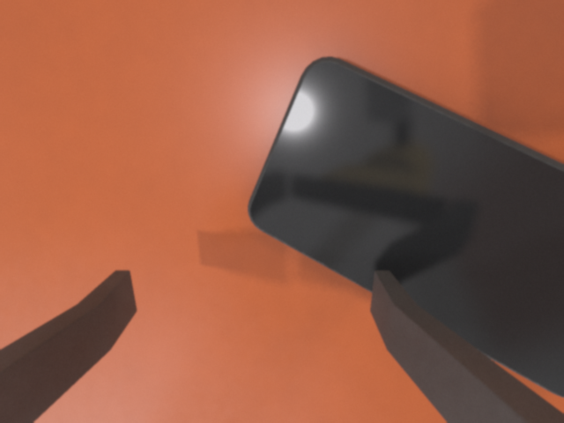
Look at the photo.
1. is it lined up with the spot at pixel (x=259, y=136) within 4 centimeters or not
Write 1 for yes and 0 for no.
0
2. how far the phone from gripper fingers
I estimate 7.1 centimeters.
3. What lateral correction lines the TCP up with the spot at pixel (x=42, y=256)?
14.0 centimeters left to line up with the spot at pixel (x=42, y=256).
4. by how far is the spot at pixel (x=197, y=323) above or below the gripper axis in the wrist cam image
Go 4.8 centimeters down.
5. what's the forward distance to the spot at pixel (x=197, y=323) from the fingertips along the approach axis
4.0 centimeters or so.
